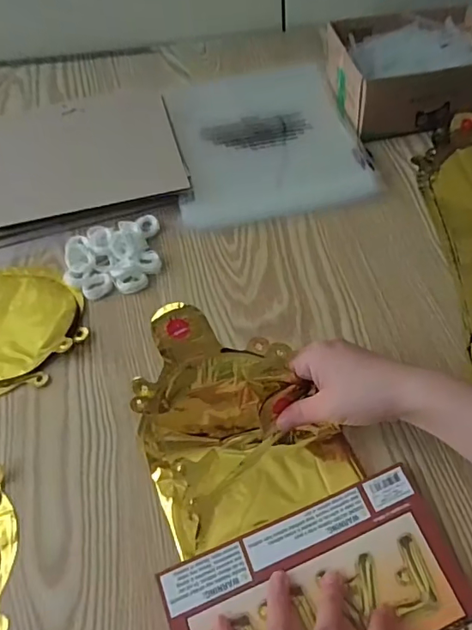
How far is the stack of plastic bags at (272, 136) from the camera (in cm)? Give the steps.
Opposite edges: (179, 208), (377, 172)
Real span ≈ 22.6 cm
Apparent span = sqrt((377 - 179)^2 + (208 - 172)^2) = 201 px
Focal length ≈ 490 px
Depth = focal length * real span / apparent span = 490 * 22.6 / 201 = 55.1 cm
